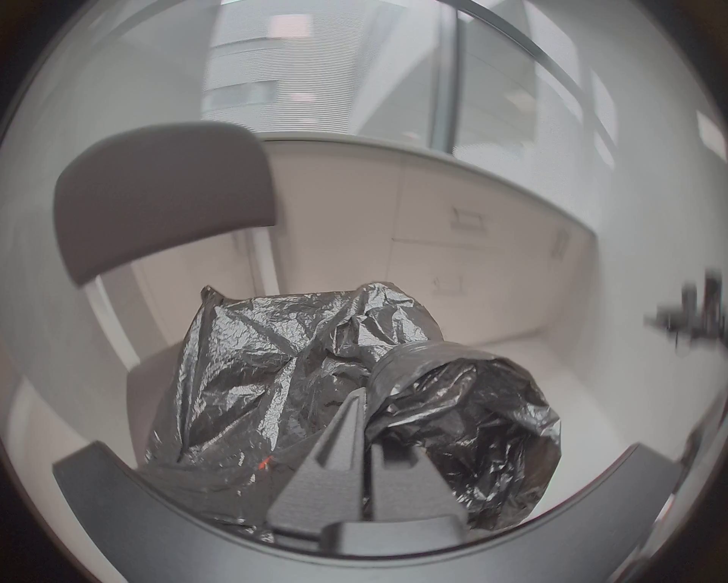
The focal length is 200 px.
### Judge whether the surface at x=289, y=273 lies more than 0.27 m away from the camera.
Yes

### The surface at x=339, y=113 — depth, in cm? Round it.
67 cm

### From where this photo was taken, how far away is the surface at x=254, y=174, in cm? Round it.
29 cm

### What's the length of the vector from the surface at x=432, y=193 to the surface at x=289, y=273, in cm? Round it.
43 cm

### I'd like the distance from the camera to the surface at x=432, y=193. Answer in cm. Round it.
46 cm

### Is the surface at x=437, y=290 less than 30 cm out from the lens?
No

